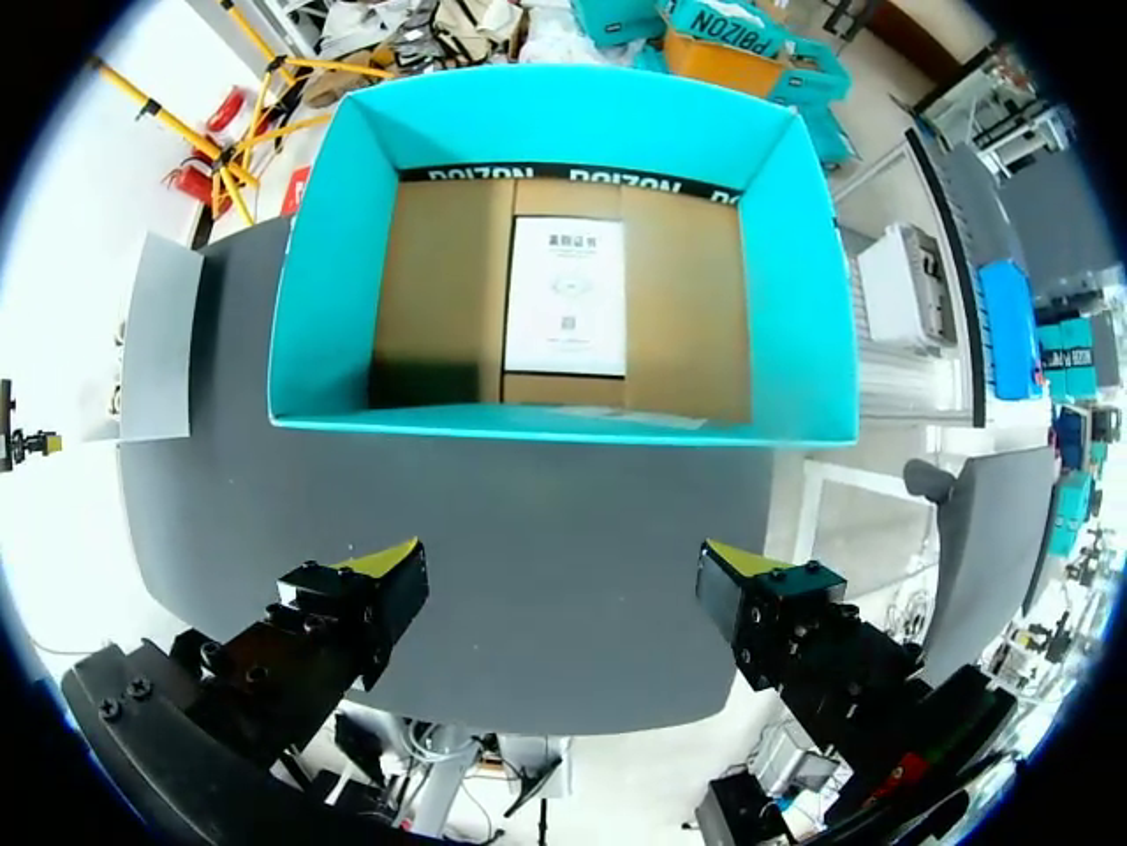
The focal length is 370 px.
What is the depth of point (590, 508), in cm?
35.0
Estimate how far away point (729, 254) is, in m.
0.342
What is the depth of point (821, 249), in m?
0.213
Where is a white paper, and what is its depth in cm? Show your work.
Location: (567, 295)
Endpoints: (509, 294), (624, 300)
Apparent size = √((624 - 509)² + (300 - 294)²) = 115 px
Physical size ≈ 11.1 cm
Depth = focal length · physical size / apparent size = 370 · 11.1 / 115 = 35.7 cm
